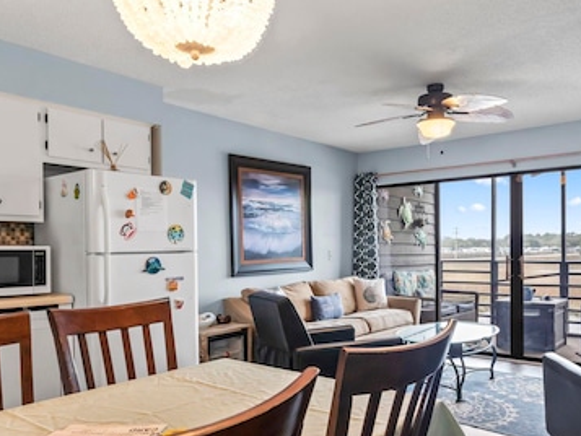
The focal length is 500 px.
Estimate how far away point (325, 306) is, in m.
5.059
